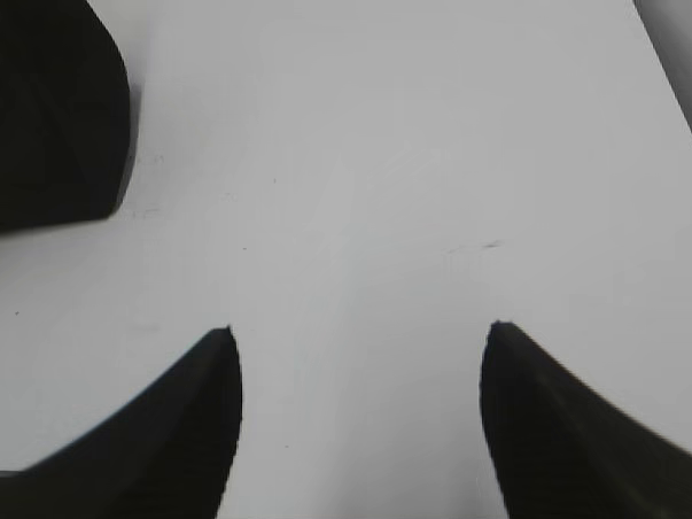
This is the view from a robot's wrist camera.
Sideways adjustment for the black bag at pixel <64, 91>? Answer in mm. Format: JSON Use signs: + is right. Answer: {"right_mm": -189}
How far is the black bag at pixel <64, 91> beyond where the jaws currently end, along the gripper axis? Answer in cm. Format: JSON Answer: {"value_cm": 28.5}
